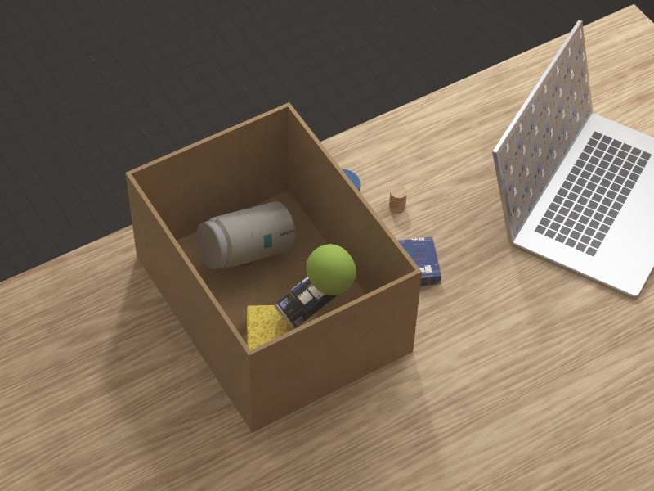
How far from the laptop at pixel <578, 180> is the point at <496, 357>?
0.4 m

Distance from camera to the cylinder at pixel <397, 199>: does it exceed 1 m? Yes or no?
yes

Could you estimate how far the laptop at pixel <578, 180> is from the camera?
2.7 m

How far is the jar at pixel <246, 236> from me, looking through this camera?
2.5 m

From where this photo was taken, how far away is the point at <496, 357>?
2.5 m

